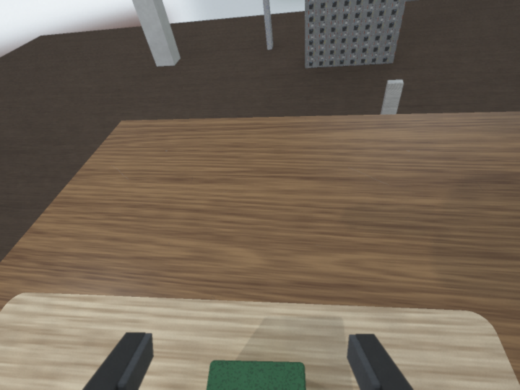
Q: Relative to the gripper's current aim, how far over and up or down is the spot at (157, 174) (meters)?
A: 0.124 metres left and 0.024 metres up.
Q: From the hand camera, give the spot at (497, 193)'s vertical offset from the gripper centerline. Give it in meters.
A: 0.017 metres up.
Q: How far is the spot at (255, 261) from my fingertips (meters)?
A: 0.162 metres.
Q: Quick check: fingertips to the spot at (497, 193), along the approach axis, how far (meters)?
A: 0.183 metres.
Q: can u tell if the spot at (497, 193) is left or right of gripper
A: Right.
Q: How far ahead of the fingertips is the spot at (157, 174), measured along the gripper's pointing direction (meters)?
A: 0.279 metres.
